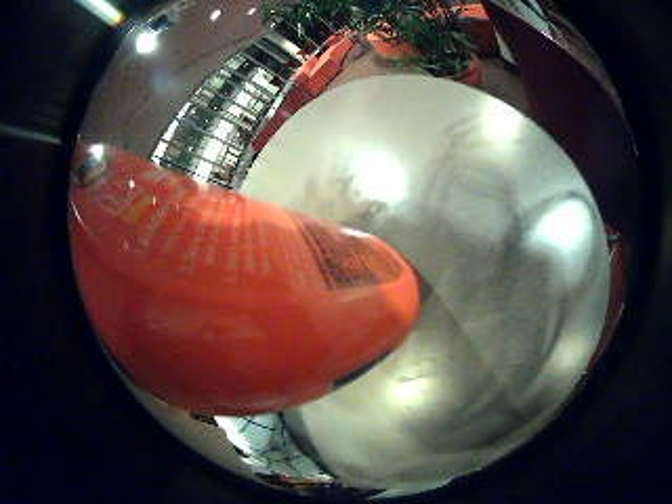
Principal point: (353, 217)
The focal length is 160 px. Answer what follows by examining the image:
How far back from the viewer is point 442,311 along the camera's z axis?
6.7cm

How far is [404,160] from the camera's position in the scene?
0.109m

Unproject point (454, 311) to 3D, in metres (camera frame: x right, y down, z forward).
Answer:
(0.049, 0.051, 0.063)

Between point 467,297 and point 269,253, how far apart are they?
0.088 metres

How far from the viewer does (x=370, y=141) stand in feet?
0.449

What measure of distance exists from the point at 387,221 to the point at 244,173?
5.057m

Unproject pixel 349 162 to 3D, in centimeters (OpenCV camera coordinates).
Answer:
(-0.9, -4.7, 14.7)

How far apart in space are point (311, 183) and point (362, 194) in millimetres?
81

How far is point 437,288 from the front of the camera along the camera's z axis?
73mm

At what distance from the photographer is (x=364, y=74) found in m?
2.179

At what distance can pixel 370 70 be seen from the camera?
2108 millimetres

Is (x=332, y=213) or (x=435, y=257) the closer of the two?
(x=435, y=257)

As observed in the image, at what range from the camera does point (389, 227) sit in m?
0.102

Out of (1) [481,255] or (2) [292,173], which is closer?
(1) [481,255]

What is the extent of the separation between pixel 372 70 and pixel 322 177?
3.033 meters

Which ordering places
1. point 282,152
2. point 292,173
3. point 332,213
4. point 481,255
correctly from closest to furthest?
point 481,255
point 332,213
point 292,173
point 282,152

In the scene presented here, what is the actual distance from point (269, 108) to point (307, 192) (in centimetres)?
573.0

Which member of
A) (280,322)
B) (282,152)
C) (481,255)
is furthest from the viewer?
(282,152)

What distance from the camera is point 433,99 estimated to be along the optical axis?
0.345ft

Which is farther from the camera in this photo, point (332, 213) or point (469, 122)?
point (332, 213)

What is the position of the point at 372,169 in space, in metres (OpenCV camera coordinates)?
(0.011, -0.035, 0.125)

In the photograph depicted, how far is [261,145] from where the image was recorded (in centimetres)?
76.3

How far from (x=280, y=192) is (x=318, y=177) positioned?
3.98 inches
